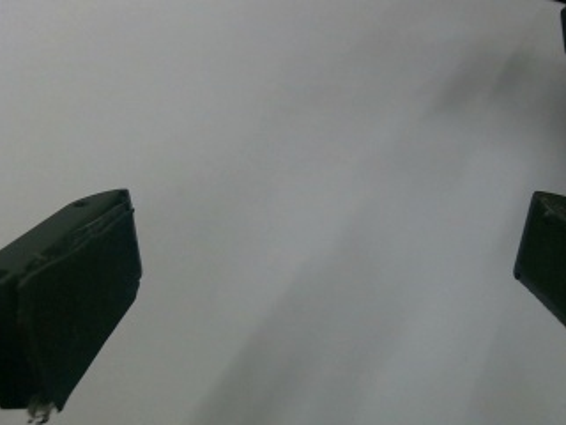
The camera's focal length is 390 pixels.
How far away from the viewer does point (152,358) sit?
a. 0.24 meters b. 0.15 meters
b
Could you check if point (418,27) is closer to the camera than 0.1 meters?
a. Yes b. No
b
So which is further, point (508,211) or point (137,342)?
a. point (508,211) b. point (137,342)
a
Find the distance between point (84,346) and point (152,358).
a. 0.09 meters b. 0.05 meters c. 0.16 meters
a
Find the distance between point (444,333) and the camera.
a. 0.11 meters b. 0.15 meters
b
